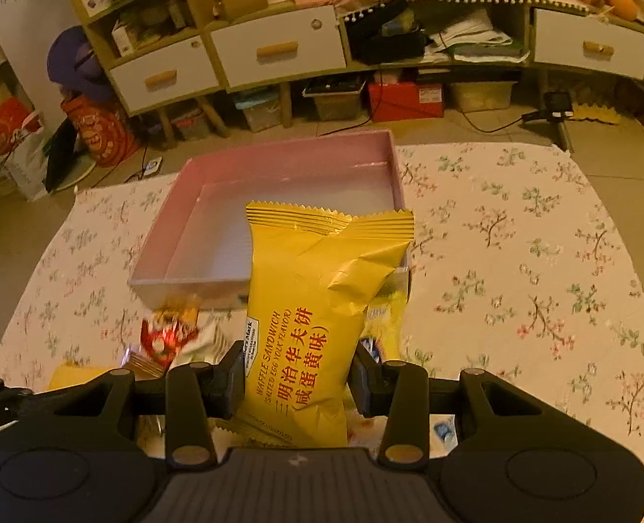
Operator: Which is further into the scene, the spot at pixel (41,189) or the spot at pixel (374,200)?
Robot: The spot at pixel (41,189).
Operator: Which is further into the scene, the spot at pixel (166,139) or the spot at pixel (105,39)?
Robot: The spot at pixel (166,139).
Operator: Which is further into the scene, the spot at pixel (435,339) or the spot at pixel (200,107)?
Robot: The spot at pixel (200,107).
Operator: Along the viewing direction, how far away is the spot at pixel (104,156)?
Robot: About 1267 millimeters.
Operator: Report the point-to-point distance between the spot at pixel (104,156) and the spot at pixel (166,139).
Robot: About 290 millimeters.
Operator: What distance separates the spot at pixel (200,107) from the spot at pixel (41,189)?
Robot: About 962 millimeters.
